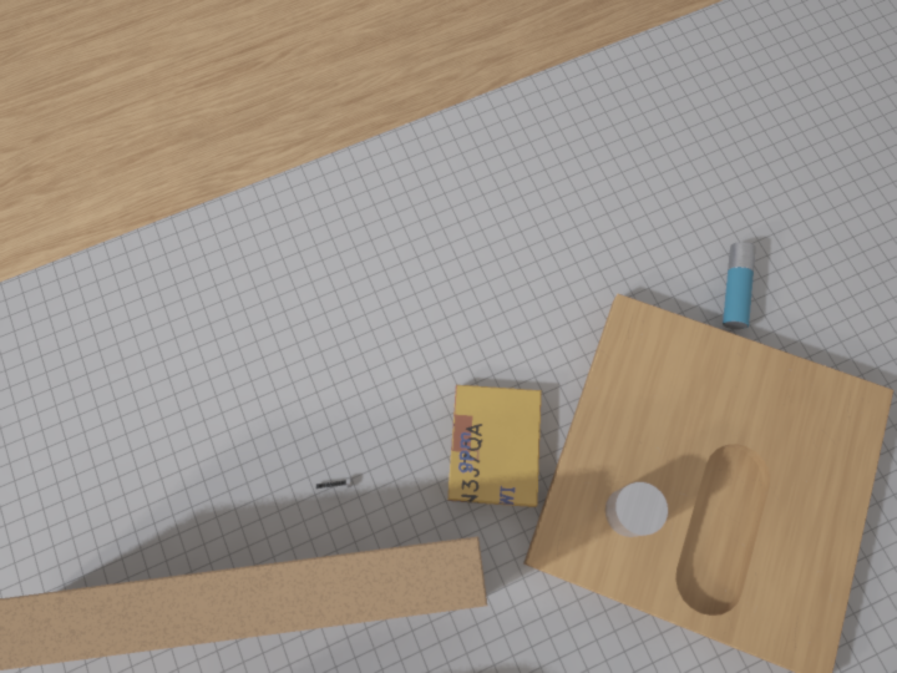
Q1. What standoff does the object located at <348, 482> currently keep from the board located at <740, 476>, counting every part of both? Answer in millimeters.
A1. 101mm.

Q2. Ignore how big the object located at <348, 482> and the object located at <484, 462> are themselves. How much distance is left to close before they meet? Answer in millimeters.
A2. 53mm.

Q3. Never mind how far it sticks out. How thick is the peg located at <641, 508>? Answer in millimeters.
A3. 25mm.

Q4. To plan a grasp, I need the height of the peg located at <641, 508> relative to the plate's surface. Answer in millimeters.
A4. 28mm.

